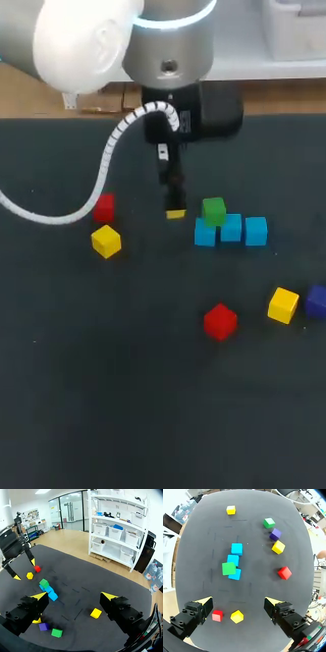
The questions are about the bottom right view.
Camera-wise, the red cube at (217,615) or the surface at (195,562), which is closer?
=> red cube at (217,615)
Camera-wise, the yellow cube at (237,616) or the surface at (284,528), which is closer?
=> yellow cube at (237,616)
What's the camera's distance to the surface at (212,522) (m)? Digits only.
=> 0.230
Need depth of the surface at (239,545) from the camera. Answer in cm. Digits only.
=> 19.7
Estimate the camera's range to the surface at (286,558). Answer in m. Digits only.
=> 0.228
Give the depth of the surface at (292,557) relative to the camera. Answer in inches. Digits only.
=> 9.0
